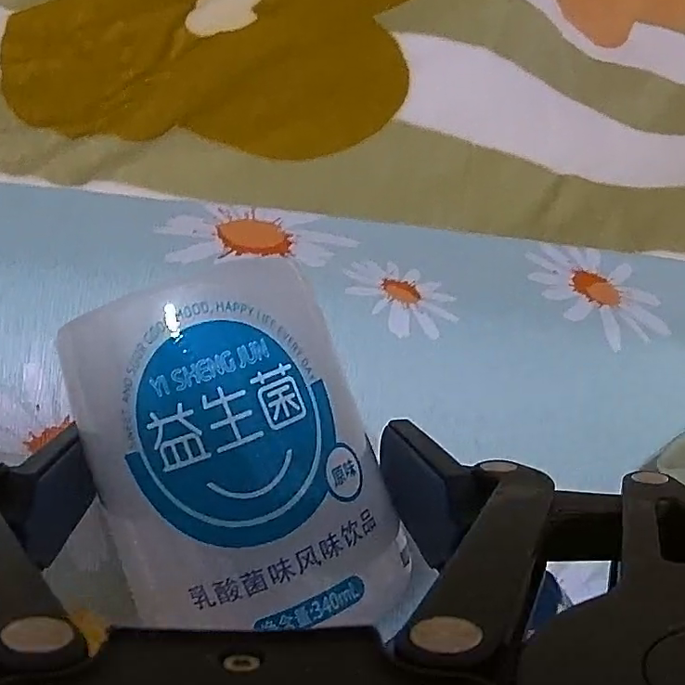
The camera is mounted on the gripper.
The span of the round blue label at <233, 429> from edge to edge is 1.4 inches.
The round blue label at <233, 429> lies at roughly 4.7 inches from the camera.
